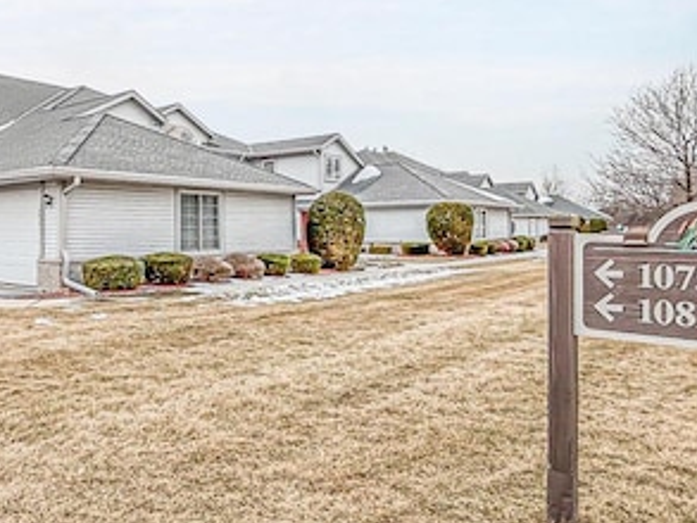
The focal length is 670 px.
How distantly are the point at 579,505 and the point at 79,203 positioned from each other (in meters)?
12.7

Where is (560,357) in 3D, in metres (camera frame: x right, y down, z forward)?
(1.08, 0.50, 3.95)

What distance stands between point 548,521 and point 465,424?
1761 millimetres

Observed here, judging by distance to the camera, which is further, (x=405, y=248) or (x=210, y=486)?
(x=405, y=248)

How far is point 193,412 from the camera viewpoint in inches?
222

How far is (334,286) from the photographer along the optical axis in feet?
52.4

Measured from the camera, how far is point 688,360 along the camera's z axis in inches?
341

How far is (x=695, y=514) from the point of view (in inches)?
172

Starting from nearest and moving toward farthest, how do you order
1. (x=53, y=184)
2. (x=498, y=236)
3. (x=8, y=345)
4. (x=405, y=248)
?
(x=8, y=345) → (x=53, y=184) → (x=405, y=248) → (x=498, y=236)

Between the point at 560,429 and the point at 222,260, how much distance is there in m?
14.3

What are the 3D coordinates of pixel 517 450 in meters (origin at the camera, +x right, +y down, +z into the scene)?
(1.13, 1.33, 5.23)

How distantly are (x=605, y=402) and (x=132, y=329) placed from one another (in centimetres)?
592

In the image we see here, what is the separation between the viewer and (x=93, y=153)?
15.0 meters

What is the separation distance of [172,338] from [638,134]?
16663mm

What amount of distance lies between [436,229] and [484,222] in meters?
9.27

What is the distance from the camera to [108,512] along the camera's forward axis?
147 inches

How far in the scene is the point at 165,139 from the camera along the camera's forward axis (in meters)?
18.9

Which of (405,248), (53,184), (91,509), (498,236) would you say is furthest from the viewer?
(498,236)

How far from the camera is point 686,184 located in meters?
19.7

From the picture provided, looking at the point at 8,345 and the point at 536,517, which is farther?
the point at 8,345

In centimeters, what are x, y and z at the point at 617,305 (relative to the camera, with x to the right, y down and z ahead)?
(133, 21, 385)

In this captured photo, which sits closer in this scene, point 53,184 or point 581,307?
point 581,307

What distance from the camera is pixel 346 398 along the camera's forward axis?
6.34 meters
